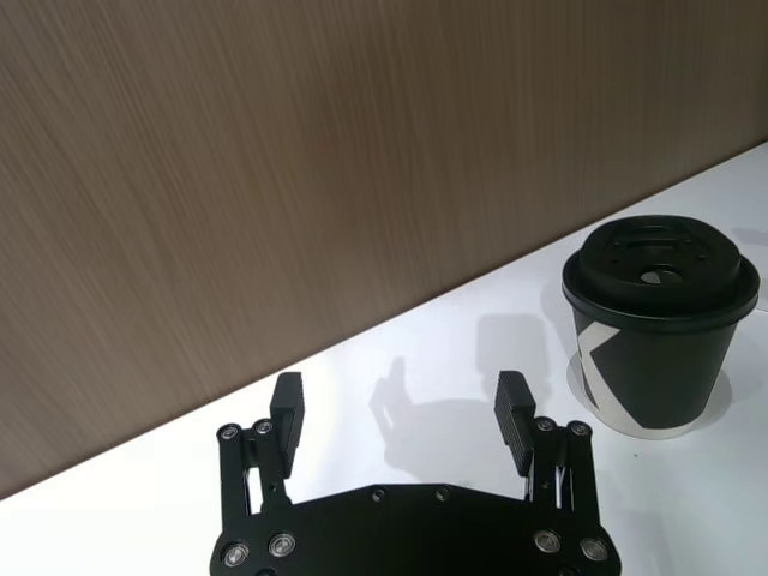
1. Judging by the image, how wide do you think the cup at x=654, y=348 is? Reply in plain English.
The estimated width of the cup at x=654, y=348 is 8.9 centimetres.
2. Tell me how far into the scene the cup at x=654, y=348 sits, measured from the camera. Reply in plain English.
In this image, the depth of the cup at x=654, y=348 is roughly 22.5 centimetres.
